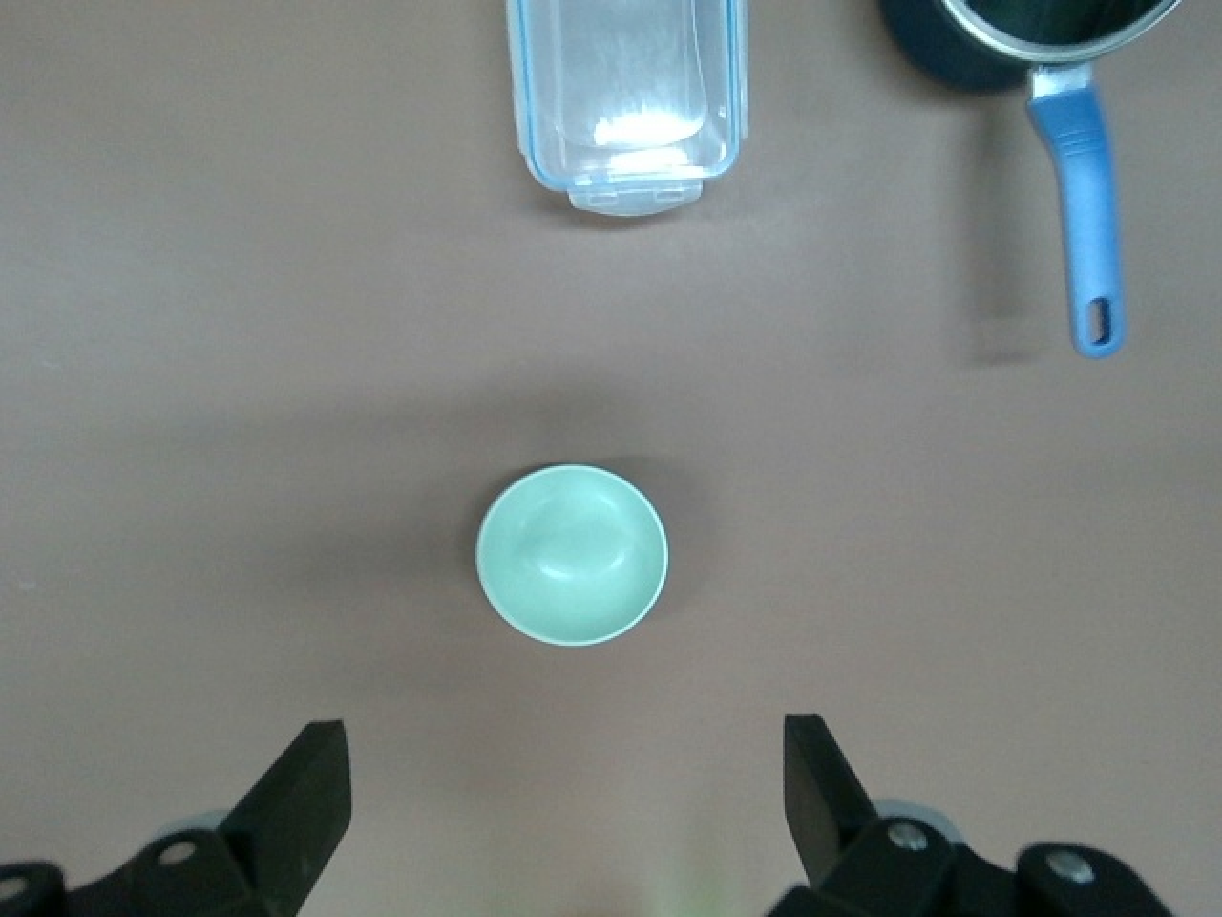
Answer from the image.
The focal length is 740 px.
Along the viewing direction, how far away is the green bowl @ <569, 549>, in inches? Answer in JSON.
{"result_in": 22.3}

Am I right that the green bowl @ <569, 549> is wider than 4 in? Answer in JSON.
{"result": true}

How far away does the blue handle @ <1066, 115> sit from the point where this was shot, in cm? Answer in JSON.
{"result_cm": 43.3}

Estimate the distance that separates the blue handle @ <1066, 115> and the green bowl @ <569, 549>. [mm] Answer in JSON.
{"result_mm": 427}

